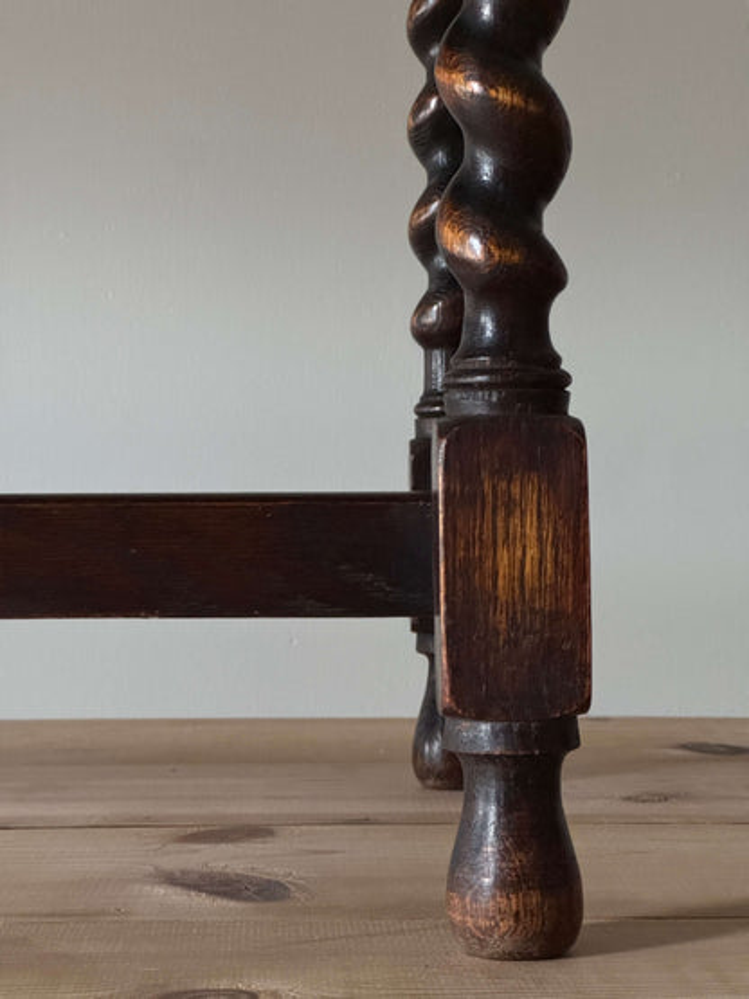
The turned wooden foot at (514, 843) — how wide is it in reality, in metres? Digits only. 0.037
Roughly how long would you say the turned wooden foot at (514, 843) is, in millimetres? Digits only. 75
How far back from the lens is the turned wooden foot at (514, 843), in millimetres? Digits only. 798
